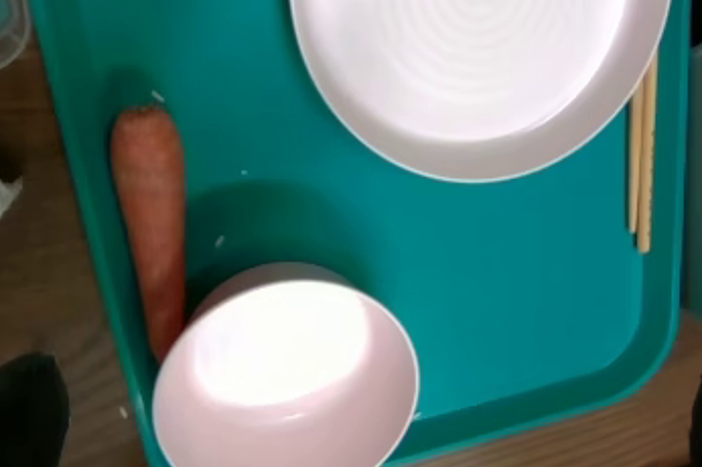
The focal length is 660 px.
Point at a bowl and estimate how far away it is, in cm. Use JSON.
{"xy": [287, 388], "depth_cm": 33.6}
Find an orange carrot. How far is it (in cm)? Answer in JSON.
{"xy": [147, 161], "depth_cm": 27.2}
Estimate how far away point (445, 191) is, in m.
0.34
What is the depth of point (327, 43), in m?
0.30
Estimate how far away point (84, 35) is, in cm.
27.8
